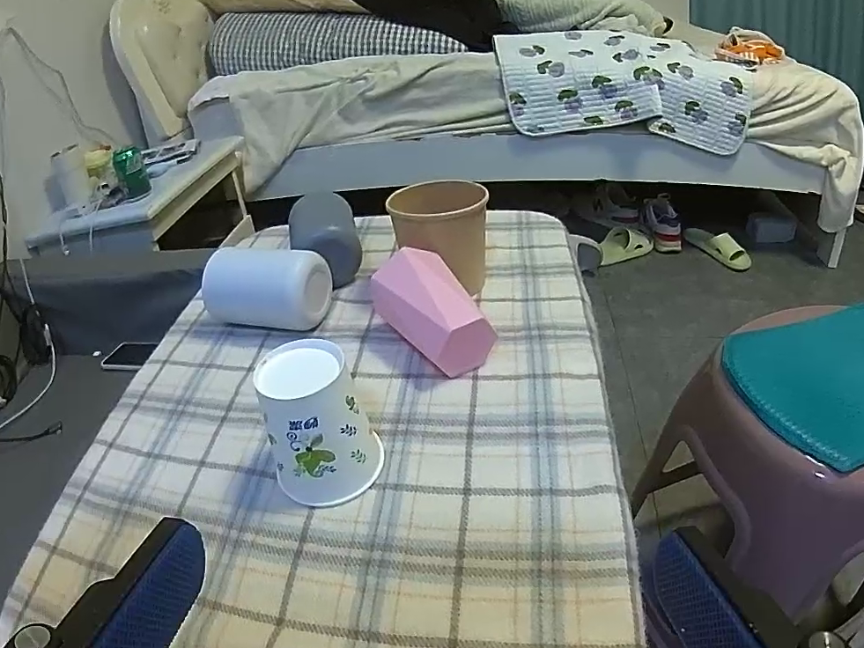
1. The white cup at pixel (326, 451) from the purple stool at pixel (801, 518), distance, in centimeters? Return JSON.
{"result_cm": 37.6}
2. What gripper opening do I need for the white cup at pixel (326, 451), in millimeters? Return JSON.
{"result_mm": 57}
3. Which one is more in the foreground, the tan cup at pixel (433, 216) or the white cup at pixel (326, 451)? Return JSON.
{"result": "white cup"}
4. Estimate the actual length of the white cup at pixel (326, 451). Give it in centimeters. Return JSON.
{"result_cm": 10.0}
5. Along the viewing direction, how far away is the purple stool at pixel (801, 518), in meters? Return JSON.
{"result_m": 0.359}
